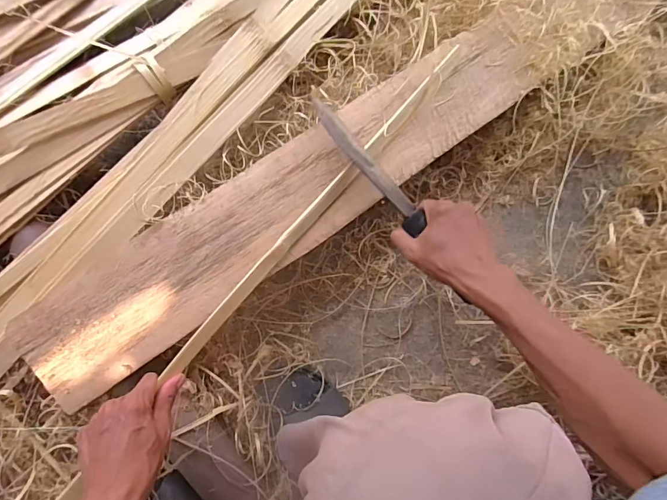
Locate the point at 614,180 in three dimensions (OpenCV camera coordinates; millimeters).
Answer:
(430, -104, 697)

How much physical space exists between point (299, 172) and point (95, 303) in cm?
28.4

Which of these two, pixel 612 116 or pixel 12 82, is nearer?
pixel 12 82

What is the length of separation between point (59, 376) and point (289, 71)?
0.467m

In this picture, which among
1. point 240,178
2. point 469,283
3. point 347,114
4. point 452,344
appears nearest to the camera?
point 469,283

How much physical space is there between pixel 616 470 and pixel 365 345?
315 millimetres

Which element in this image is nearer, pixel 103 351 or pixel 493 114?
pixel 103 351

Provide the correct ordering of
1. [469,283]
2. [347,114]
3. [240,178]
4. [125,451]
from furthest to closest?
1. [347,114]
2. [240,178]
3. [469,283]
4. [125,451]

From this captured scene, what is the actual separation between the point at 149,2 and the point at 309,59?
0.243 m

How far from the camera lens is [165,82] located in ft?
1.753

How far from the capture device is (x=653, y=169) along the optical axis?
661mm

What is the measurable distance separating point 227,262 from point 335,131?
20.0 centimetres

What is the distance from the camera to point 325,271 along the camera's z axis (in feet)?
1.949

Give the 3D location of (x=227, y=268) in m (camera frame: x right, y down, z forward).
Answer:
(-0.127, 0.023, 0.481)

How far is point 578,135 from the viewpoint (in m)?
0.665

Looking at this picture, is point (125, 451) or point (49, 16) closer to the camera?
point (125, 451)

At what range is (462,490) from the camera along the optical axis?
13.6 centimetres

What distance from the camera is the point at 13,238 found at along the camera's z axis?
489mm

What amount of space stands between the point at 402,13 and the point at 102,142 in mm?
451

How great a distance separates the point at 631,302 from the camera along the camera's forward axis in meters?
0.614

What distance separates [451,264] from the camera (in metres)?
0.446

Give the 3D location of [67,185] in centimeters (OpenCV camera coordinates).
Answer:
(-35.2, -8.5, 52.2)

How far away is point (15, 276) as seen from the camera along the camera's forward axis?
1.533ft
